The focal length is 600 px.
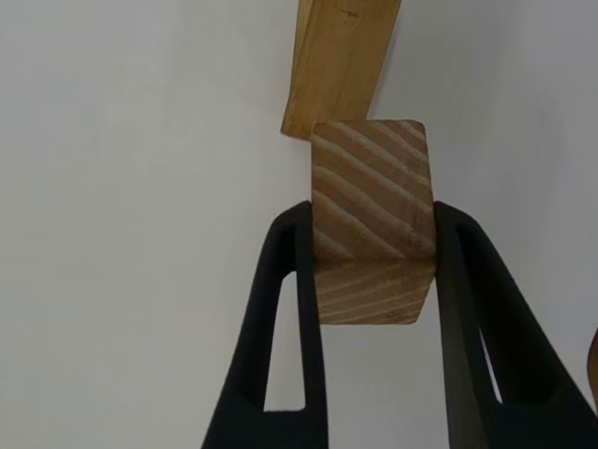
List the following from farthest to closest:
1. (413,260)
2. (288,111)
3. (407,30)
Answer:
(407,30) → (288,111) → (413,260)

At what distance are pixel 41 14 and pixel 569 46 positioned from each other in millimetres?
219

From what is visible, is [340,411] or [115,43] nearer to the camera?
[115,43]

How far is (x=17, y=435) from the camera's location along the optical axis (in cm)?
33.2

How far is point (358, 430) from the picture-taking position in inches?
12.84

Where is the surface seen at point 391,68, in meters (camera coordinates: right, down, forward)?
(0.040, -0.066, 0.253)

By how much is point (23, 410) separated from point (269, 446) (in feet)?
0.981

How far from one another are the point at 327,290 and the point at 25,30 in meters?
0.199

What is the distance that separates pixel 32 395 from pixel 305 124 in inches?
8.64

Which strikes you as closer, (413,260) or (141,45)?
(413,260)

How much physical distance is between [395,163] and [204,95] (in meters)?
0.159

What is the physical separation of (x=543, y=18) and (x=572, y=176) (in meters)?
0.073

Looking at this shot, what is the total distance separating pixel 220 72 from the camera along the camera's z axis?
256 mm

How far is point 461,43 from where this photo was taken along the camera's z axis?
24.9 cm

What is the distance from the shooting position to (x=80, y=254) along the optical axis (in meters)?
0.289

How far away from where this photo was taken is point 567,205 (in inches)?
10.84

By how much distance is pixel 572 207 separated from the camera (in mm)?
276

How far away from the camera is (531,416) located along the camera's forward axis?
0.242 ft

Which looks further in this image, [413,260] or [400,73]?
[400,73]

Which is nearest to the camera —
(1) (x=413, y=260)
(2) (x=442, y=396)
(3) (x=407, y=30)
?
(1) (x=413, y=260)

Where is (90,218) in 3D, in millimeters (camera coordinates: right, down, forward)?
(-96, -3, 282)

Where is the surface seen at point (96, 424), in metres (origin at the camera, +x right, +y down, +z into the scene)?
(-0.110, 0.110, 0.328)

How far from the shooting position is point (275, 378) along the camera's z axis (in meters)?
0.313
